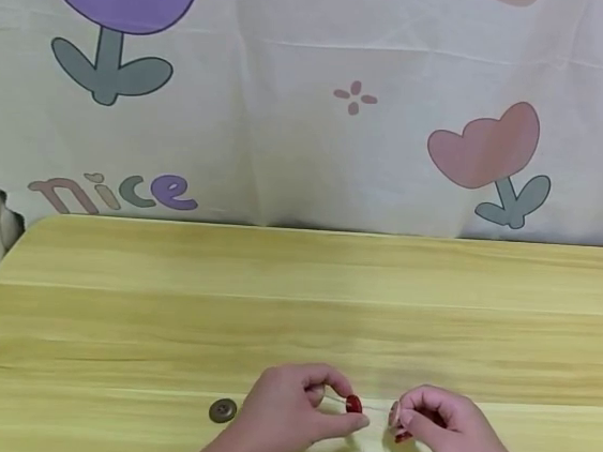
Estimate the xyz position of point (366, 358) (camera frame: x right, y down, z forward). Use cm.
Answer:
(7.4, 17.1, 56.6)

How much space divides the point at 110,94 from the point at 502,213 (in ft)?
1.71

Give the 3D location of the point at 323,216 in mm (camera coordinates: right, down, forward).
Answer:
(31, -15, 715)

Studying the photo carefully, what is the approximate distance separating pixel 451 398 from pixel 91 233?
1.765 ft

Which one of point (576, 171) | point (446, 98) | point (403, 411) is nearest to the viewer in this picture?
point (403, 411)

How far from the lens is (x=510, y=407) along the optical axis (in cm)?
50.0

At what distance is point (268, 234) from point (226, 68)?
0.25 meters

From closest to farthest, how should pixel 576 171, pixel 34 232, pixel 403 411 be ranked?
1. pixel 403 411
2. pixel 576 171
3. pixel 34 232

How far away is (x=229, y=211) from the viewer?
732 mm

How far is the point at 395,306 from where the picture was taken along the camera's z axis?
2.000 ft

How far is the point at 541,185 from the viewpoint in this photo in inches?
25.40

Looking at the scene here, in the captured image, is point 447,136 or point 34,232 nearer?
point 447,136

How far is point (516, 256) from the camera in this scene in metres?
0.66

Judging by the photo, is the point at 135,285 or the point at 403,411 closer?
the point at 403,411

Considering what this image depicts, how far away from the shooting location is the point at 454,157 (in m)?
0.61

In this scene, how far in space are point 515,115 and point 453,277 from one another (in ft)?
0.80

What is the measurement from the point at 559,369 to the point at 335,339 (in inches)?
10.60

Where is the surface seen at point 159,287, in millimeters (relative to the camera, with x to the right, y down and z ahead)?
(-171, 86, 664)

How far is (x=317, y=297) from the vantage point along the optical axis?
63.3cm

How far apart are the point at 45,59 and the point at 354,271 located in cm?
42.3

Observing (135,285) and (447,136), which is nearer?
(447,136)

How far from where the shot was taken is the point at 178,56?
0.57 m

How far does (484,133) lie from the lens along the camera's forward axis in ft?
1.92
